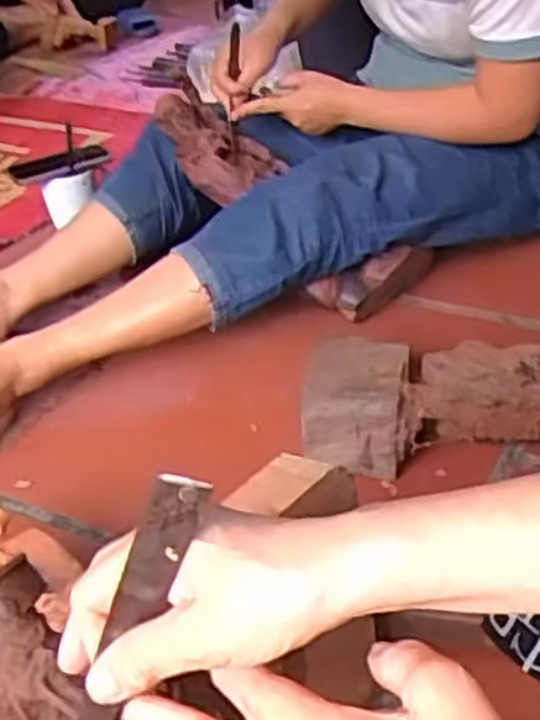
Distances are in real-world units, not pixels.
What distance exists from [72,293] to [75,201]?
9.46 inches

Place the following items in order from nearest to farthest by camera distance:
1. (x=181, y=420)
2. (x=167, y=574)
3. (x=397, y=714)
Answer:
(x=397, y=714) < (x=167, y=574) < (x=181, y=420)

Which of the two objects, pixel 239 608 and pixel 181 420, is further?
pixel 181 420

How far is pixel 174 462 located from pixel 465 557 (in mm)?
665

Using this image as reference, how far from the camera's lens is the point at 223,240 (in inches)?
39.82

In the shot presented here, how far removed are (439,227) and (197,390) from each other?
1.180 feet

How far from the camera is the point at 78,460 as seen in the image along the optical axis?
3.176 feet

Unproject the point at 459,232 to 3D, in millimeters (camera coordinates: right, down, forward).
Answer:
(240, -161, 1107)

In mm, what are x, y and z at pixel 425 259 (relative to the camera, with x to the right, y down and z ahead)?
(199, -128, 1121)

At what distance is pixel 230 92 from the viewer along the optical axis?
3.723 ft

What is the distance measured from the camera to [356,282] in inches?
42.67

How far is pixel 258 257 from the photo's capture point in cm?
99.2

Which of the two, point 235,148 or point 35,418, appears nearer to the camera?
point 35,418

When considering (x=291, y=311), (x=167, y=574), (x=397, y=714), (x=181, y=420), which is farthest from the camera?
(x=291, y=311)

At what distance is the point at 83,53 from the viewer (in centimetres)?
234.8

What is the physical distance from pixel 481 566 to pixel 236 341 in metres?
0.756

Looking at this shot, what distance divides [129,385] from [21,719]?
2.171 ft

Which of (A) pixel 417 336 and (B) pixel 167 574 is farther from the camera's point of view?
(A) pixel 417 336

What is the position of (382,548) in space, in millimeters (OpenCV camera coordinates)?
(41, 68, 317)

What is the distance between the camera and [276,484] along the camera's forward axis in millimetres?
560

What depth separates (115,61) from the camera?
224.8 centimetres

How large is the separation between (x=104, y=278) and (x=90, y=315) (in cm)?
24.8

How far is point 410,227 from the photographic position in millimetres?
1044
